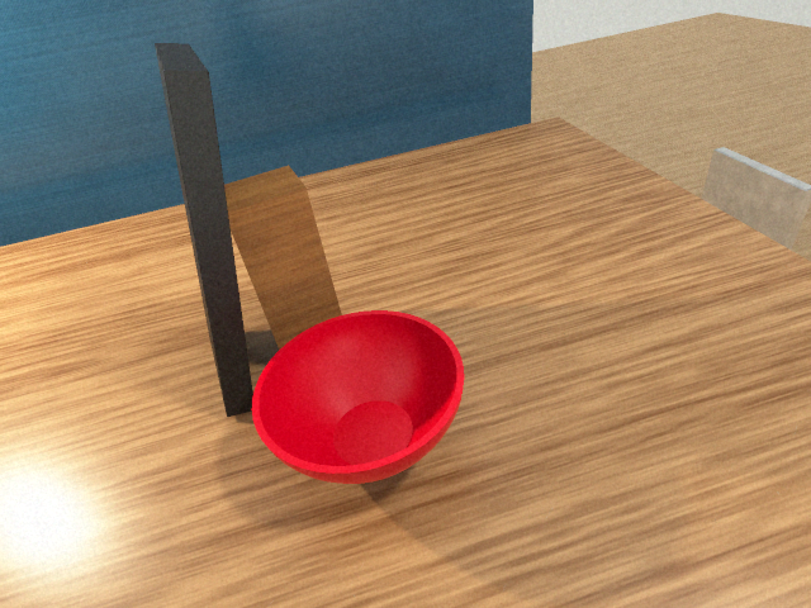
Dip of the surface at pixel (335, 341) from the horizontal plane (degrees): 67
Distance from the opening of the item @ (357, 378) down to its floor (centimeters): 5.6
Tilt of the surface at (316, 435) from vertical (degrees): 43
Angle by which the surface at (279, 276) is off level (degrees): 90
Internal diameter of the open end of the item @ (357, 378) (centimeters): 12.8
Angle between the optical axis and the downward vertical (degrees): 52
